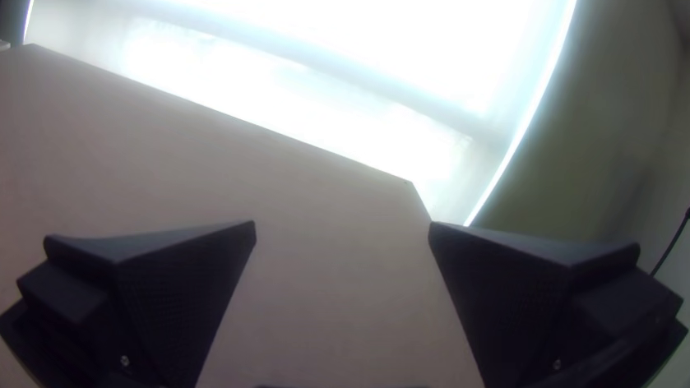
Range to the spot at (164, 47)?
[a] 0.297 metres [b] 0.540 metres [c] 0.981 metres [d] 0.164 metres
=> [b]
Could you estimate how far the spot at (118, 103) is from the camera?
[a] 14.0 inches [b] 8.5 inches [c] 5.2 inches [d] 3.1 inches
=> [a]
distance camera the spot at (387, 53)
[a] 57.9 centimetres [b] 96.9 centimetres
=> [a]
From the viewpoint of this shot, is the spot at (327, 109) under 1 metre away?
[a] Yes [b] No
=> [a]
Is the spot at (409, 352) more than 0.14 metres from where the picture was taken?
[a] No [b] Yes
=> [b]
